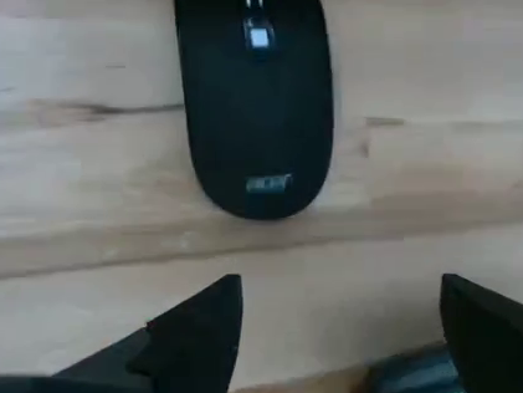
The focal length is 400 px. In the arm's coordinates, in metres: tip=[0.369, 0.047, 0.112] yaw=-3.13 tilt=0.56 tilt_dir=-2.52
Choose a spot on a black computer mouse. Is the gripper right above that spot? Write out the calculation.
Black computer mouse: pixel (256, 66)
Spot straight below the gripper: (236, 258)
Gap right in the image ≈ -0.002 m
Gap up in the image ≈ 0.081 m
Image right, in the arm's axes = (cos(yaw), sin(yaw)) = (cos(-3.13), sin(-3.13)) = (-1.000, -0.012)
Image up, in the arm's axes = (-sin(yaw), cos(yaw)) = (0.012, -1.000)
Move = gap right · image right + gap up · image up = -0.002 · (-1.000, -0.012) + 0.081 · (0.012, -1.000) = (0.003, -0.081) m
Goal = tip + move = (0.369, 0.047) + (0.003, -0.081) = (0.372, -0.034) m
Distance to move = √(0.003² + (-0.081)²) = 0.081 m
Lined up (within 0.02 m)? 0.081 ≥ 0.02, so no
